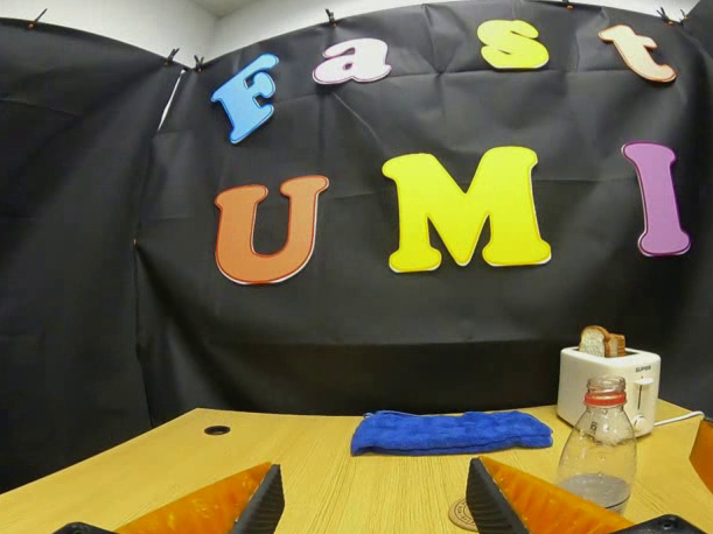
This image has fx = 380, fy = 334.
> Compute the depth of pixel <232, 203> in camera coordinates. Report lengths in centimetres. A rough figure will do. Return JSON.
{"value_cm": 93}
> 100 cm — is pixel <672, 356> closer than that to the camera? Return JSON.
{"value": true}
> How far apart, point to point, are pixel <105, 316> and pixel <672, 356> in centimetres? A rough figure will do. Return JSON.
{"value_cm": 135}
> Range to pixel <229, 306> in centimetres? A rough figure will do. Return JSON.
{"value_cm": 83}
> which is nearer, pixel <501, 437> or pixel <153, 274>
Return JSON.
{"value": "pixel <501, 437>"}
